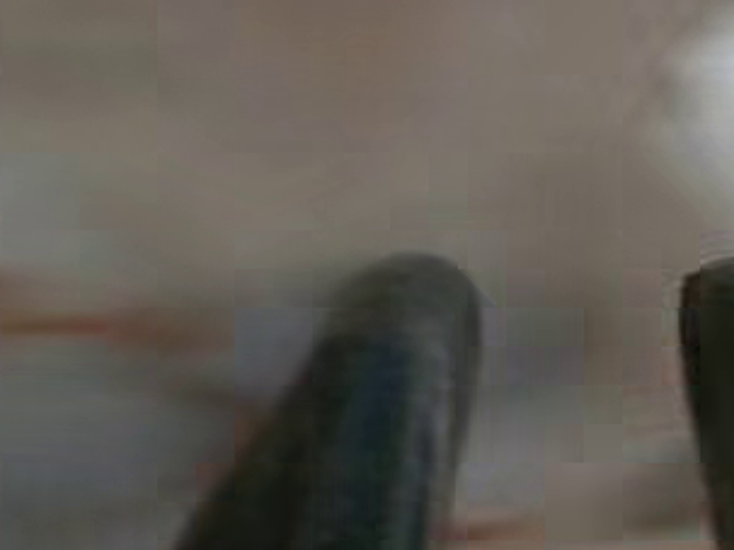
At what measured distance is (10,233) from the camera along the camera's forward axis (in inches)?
3.84

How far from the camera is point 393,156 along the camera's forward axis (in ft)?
0.315

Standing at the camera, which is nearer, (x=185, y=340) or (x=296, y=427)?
(x=296, y=427)

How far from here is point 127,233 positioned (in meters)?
0.098

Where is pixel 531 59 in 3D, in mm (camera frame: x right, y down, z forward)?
(16, -21, 95)

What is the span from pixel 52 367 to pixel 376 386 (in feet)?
0.132

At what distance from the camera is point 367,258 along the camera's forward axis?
9.9cm

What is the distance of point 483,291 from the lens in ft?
0.333

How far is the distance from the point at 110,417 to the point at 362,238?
3.3 centimetres

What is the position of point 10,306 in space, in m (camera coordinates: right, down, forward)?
(-0.035, 0.003, 0.101)

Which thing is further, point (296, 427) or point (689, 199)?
point (689, 199)

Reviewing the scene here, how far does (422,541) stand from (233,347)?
0.145 feet

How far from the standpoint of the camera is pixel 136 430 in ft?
0.350

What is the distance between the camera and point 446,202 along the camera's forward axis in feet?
0.320

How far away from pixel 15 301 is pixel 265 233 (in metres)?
0.026

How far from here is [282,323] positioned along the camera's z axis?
0.101 m

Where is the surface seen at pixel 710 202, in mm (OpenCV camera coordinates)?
(36, -8, 101)

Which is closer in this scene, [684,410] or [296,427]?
[296,427]

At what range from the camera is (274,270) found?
0.324 ft

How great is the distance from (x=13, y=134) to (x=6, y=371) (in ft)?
0.083
